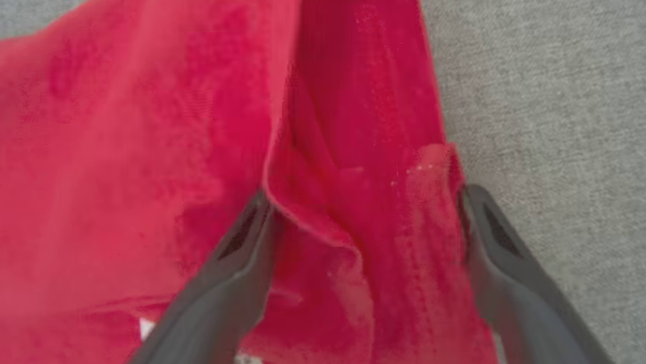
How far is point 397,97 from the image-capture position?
4.53 inches

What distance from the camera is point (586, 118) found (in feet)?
0.343

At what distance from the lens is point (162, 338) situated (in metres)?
0.072

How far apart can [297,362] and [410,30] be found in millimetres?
92

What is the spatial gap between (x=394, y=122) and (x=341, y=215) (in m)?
0.028

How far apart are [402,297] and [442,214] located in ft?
0.082

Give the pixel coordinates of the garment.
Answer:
(126,146)

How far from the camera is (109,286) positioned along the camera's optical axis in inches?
4.57

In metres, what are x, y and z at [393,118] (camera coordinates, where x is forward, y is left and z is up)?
(0.115, -0.019, 0.017)

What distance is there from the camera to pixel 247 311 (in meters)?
0.087

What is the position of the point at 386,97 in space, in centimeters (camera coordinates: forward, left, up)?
(11.6, -1.7, 2.2)

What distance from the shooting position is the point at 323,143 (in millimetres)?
118

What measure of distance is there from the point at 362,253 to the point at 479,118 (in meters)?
0.047

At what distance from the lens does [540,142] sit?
10.7 cm

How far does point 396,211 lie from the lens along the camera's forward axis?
11.2 centimetres
